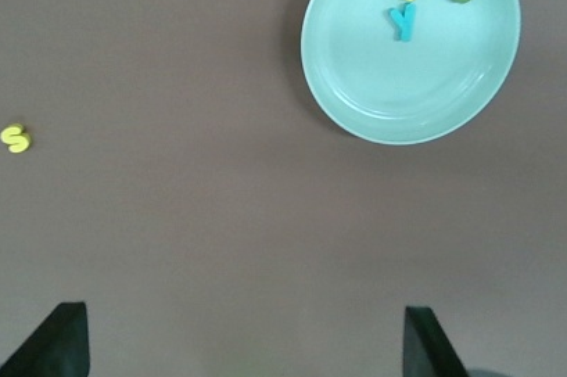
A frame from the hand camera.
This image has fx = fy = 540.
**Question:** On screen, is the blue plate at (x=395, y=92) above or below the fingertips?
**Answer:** In the picture, the blue plate at (x=395, y=92) is above the fingertips.

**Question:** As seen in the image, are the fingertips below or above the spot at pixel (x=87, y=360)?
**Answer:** The fingertips appear above the spot at pixel (x=87, y=360) in the image.

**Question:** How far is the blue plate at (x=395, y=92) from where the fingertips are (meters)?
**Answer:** 0.377 meters from the fingertips.

